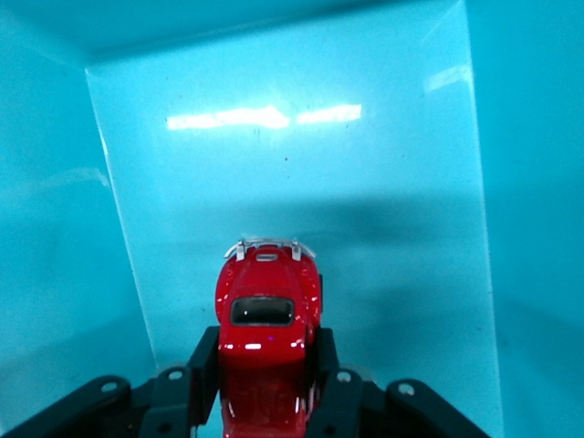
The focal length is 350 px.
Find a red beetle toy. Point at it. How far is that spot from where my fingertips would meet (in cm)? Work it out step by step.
Where the fingertips would meet: at (270, 349), depth ≈ 16.4 cm
Red beetle toy: at (268, 296), depth ≈ 13.7 cm
Forward = object depth − fingertip depth = 13.7 − 16.4 = -2.7 cm
Right of the fingertips ≈ 0.1 cm
Down from the fingertips ≈ -3.0 cm
Straight-line distance = √(forward² + right² + down²) = √((-2.7)² + 0.1² + (-3.0)²) = 4.0 cm
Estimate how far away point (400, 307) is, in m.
0.222
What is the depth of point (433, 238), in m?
0.215
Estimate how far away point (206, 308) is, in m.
0.229
